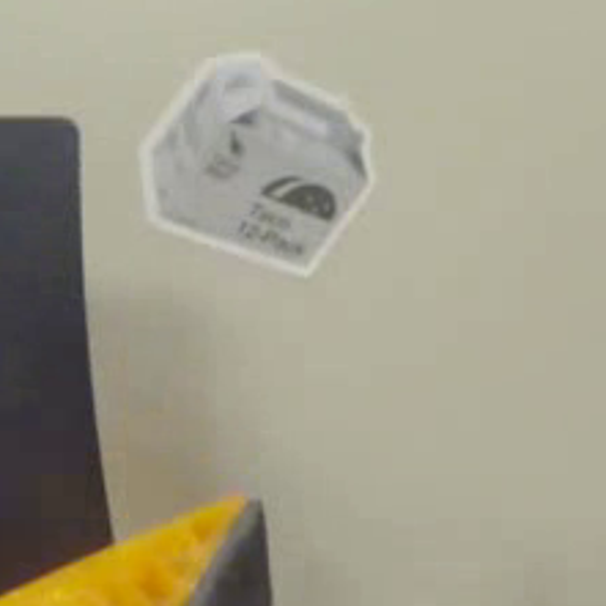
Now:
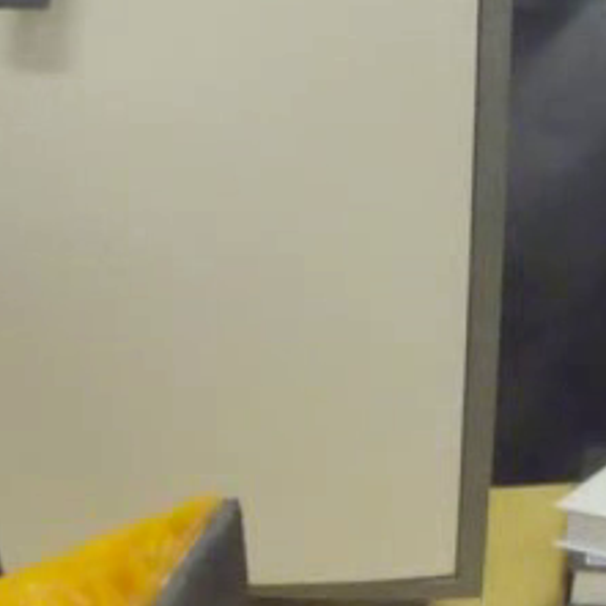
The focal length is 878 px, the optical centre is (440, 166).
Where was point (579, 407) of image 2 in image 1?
out of view
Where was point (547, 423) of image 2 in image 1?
out of view
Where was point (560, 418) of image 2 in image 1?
out of view
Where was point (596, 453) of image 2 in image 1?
out of view
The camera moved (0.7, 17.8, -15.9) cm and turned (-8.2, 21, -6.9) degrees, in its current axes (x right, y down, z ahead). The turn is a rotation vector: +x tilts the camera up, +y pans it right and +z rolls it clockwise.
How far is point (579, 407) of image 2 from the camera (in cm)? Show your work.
Same point in image 1: out of view, so can't triangulate
Depth ≈ 98.7 cm
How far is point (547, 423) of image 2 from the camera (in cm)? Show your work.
Same point in image 1: out of view, so can't triangulate
Depth ≈ 98.2 cm
